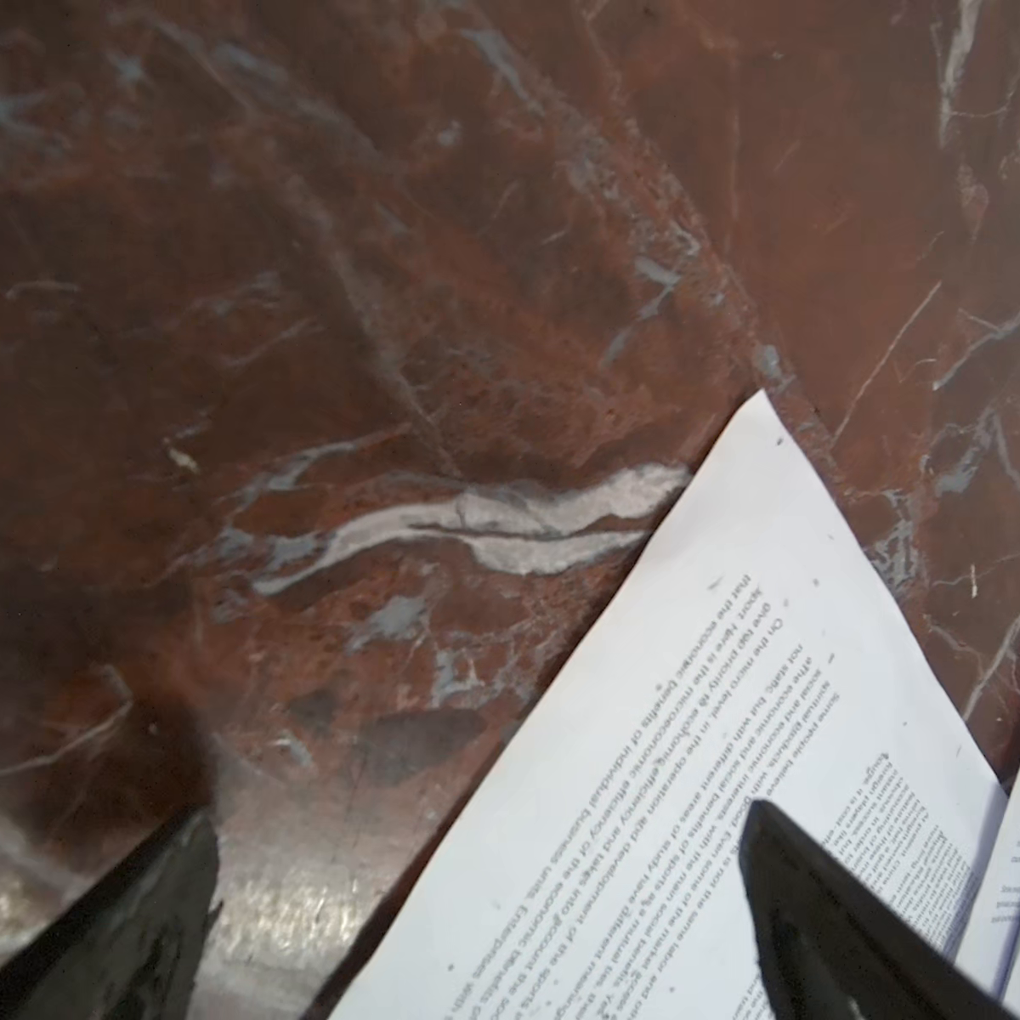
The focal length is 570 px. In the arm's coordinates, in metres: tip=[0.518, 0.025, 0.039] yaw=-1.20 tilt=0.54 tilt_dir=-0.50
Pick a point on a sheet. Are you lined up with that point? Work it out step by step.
Sheet: pixel (744, 682)
Spot straight below the gripper: (422, 760)
Gap right in the image ≈ 0.090 m
Gap up in the image ≈ -0.001 m
Image right, in the arm's axes = (cos(yaw), sin(yaw)) = (cos(-1.20), sin(-1.20)) = (0.362, -0.932)
Image up, in the arm's axes = (-sin(yaw), cos(yaw)) = (0.932, 0.362)
Move = gap right × image right + gap up × image up = 0.090 × (0.362, -0.932) + (-0.001) × (0.932, 0.362) = (0.032, -0.084) m
Target = tip + move = (0.518, 0.025) + (0.032, -0.084) = (0.550, -0.059) m
Distance to move = √(0.032² + (-0.084)²) = 0.090 m
Lined up (within 0.02 m)? 0.090 ≥ 0.02, so no
